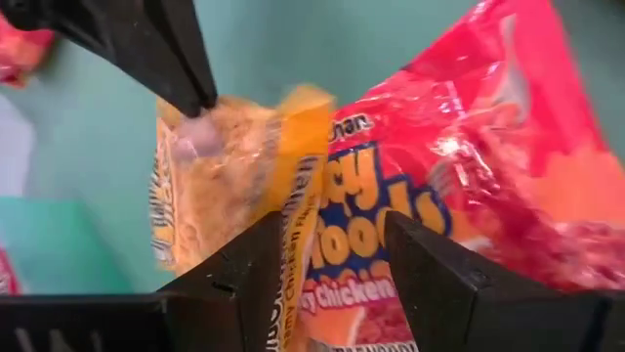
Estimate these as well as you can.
**camera to the spot at pixel [453, 334] longer than camera to the yellow packet at pixel [220, 186]? Reply YES or NO.**
NO.

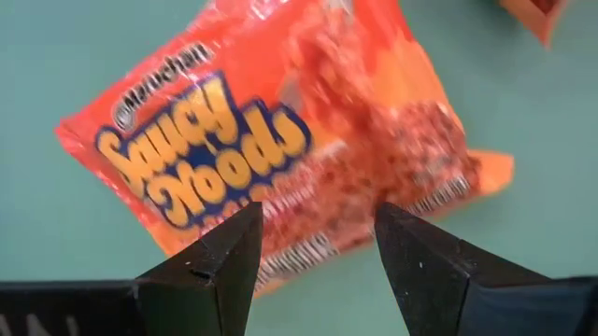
**camera to the spot at pixel [418, 65] longer than camera to the spot at pixel [413, 309]? Reply YES or NO.**
YES.

